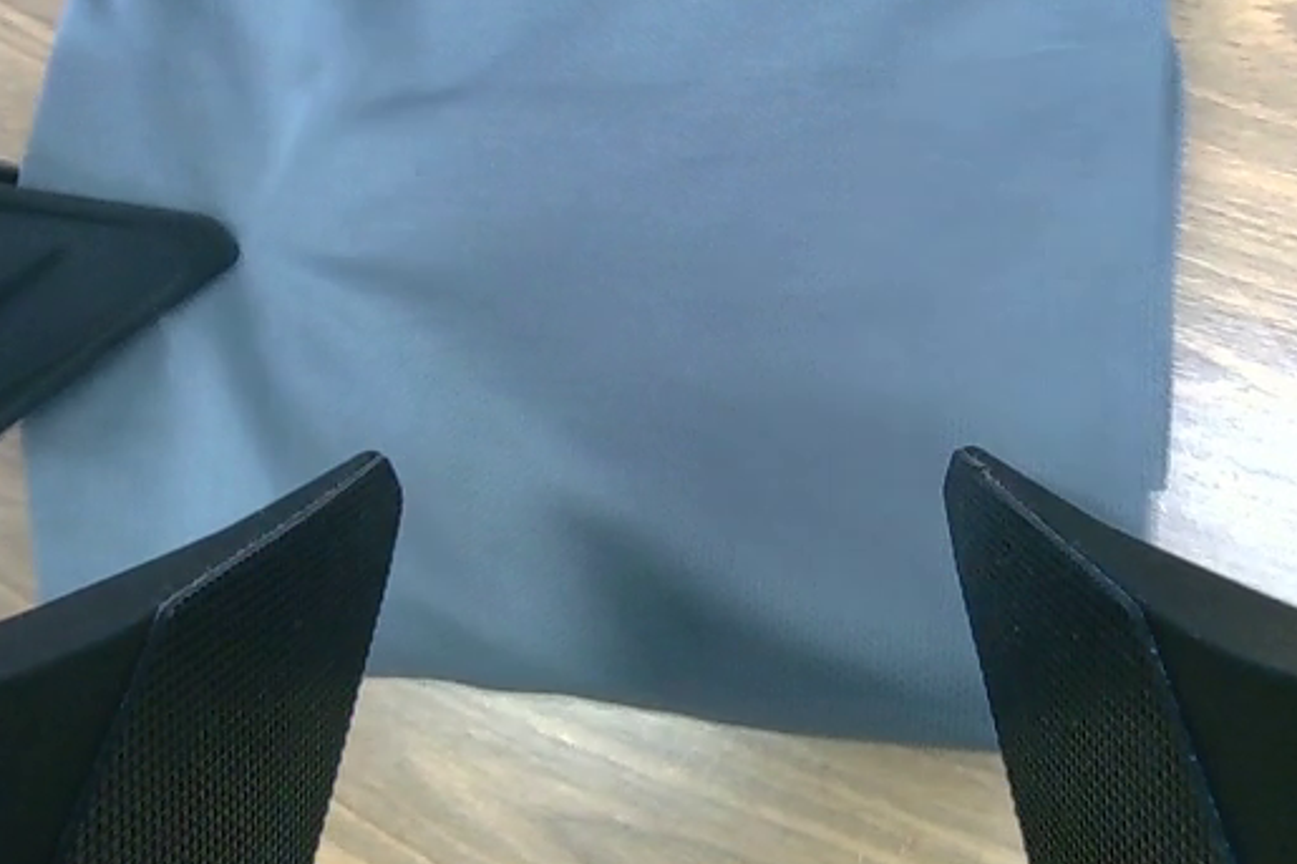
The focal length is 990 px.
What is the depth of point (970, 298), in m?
0.20
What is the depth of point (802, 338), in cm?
20.2
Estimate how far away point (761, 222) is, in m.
0.21
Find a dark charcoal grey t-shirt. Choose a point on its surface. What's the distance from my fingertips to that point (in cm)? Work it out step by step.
Where the fingertips would meet: pixel (664, 473), depth ≈ 14.9 cm
Dark charcoal grey t-shirt: pixel (673, 112), depth ≈ 21.5 cm
Forward = object depth − fingertip depth = 21.5 − 14.9 = 6.6 cm
Right of the fingertips ≈ -0.1 cm
Down from the fingertips ≈ -7.0 cm
Distance = √(forward² + right² + down²) = √(6.6² + (-0.1)² + (-7.0)²) = 9.6 cm
